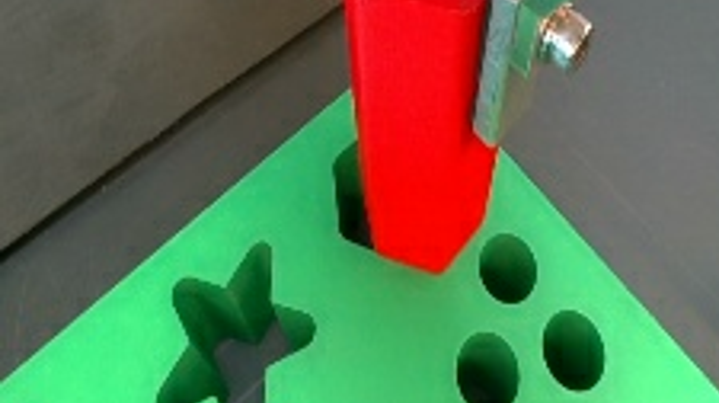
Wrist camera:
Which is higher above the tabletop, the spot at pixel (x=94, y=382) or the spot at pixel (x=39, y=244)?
The spot at pixel (x=94, y=382)
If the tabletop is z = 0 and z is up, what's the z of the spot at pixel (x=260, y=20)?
2.0cm
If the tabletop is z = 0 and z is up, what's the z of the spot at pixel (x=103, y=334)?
4.9cm
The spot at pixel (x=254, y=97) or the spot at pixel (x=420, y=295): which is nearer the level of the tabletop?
The spot at pixel (x=254, y=97)
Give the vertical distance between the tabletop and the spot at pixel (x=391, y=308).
4.9cm
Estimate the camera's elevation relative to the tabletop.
22.3cm
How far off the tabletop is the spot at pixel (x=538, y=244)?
4.9cm
